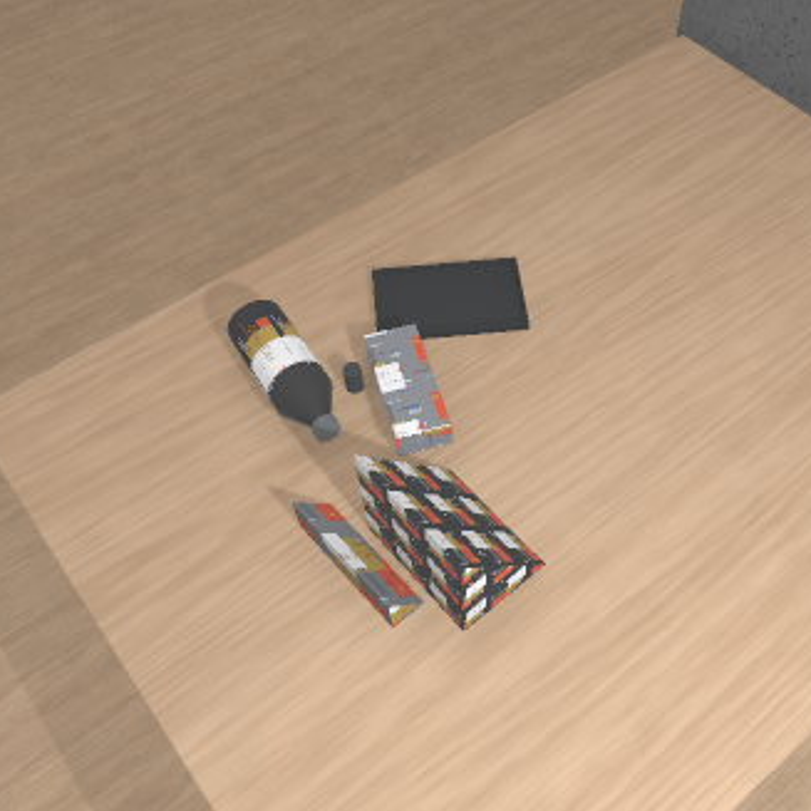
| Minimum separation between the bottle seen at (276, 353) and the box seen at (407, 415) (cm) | 4.9 |
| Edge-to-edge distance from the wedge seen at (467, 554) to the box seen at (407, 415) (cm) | 3.2 |
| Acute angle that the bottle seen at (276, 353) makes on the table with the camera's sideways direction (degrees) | 60 |
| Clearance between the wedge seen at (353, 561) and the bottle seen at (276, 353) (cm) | 6.8 |
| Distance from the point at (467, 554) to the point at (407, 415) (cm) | 23.1 |
